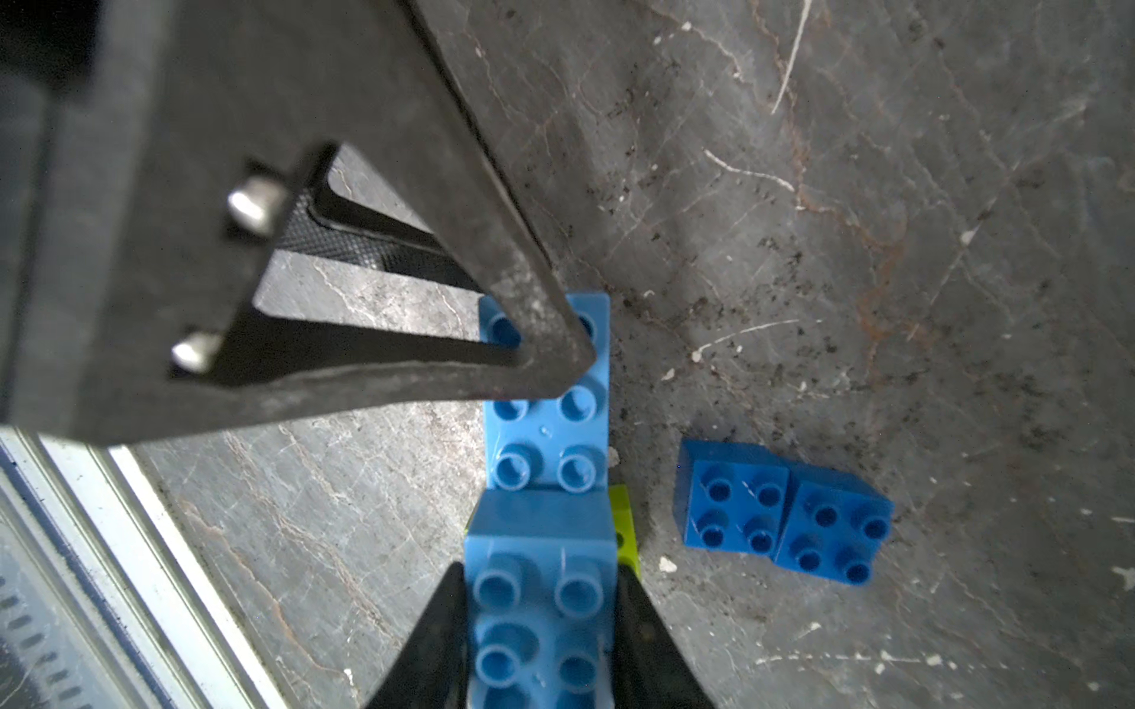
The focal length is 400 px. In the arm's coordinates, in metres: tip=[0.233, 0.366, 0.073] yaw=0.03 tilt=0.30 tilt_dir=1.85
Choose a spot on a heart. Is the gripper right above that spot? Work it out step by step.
Heart: at (546, 429)
Spot straight below the gripper: (550, 582)
Gap right in the image ~ -0.002 m
Gap up in the image ~ 0.034 m
Image right, in the arm's axes = (cos(yaw), sin(yaw)) = (cos(0.03), sin(0.03)) = (1.000, 0.030)
Image up, in the arm's axes = (-sin(yaw), cos(yaw)) = (-0.030, 1.000)
Move = gap right * image right + gap up * image up = -0.002 * (1.000, 0.030) + 0.034 * (-0.030, 1.000) = (-0.003, 0.034) m
Target = tip + move = (0.233, 0.366) + (-0.003, 0.034) = (0.230, 0.400) m
Distance to move = sqrt((-0.003)**2 + 0.034**2) = 0.034 m
Lined up (within 0.02 m)? 0.034 >= 0.02, so no
